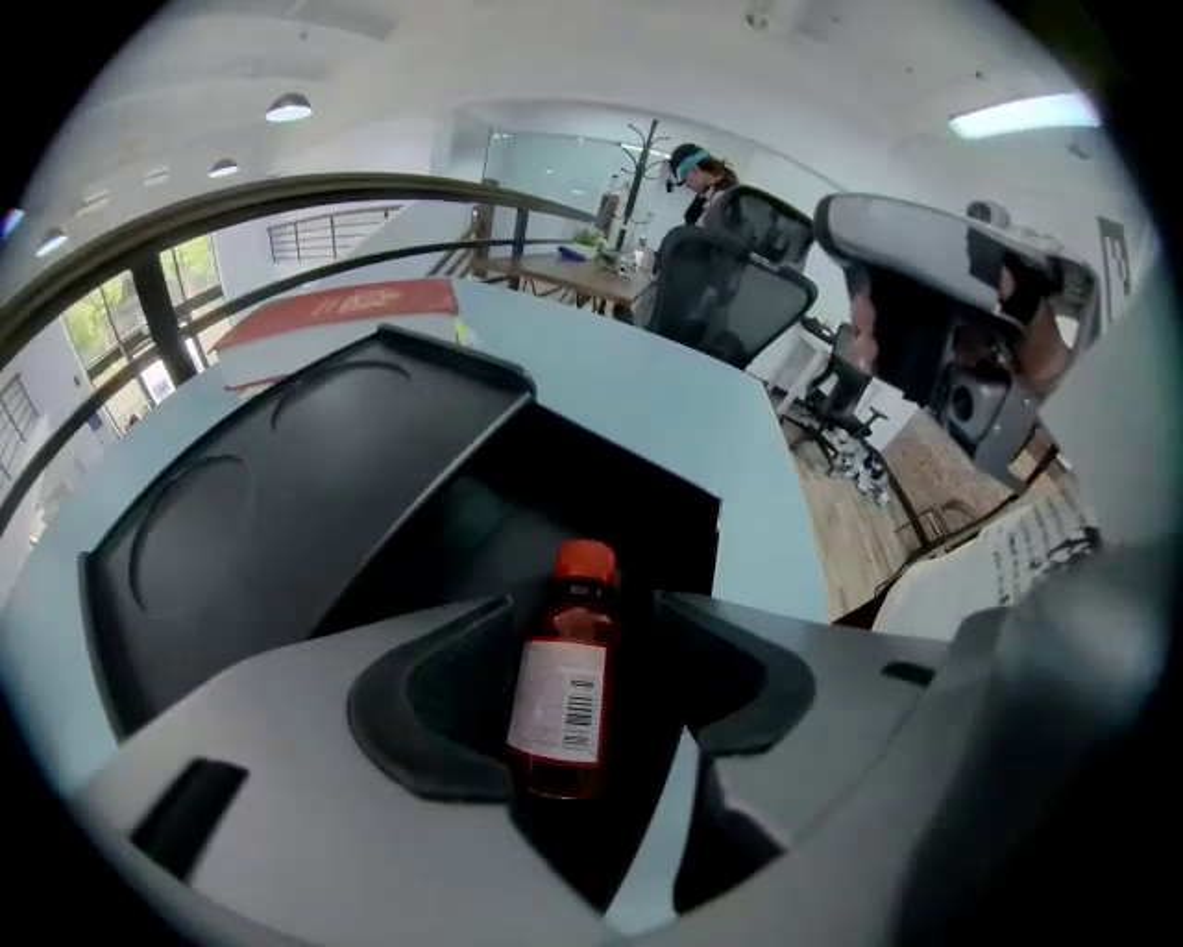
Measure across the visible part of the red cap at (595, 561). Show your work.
Actual size ≈ 2.8 cm
Edges: (556, 557), (617, 564)
Size in pixels = √((617 − 556)² + (564 − 557)²) = 61 px
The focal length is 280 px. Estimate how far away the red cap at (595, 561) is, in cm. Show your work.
Depth = focal length × actual size / size in pixels = 280 × 2.8 / 61 = 12.9 cm
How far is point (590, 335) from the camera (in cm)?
43.5
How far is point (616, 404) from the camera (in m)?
0.312
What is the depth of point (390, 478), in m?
0.104
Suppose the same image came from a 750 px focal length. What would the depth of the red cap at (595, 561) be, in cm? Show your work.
Depth = focal length × actual size / size in pixels = 750 × 2.8 / 61 = 34.4 cm
